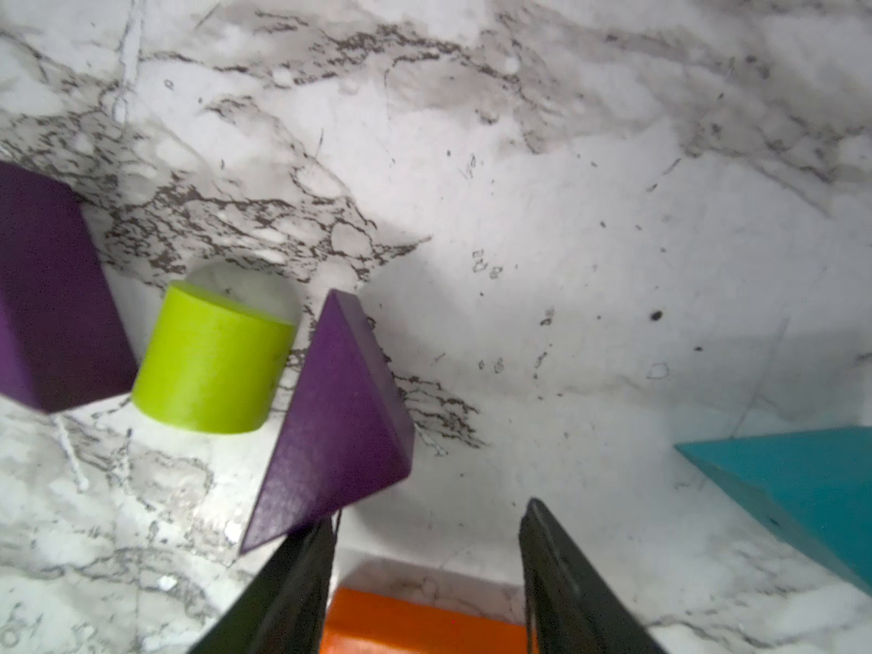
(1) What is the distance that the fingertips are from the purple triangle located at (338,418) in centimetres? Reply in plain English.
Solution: It's 4.1 centimeters.
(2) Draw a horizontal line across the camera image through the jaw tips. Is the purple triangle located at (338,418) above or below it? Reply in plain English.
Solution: The purple triangle located at (338,418) appears above the jaw tips in the camera image.
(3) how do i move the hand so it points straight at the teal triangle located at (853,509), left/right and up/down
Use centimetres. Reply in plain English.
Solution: I'd say 9.2 centimeters right and 1.7 centimeters up.
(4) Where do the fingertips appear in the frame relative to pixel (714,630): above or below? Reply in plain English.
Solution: In the frame, the fingertips are above pixel (714,630).
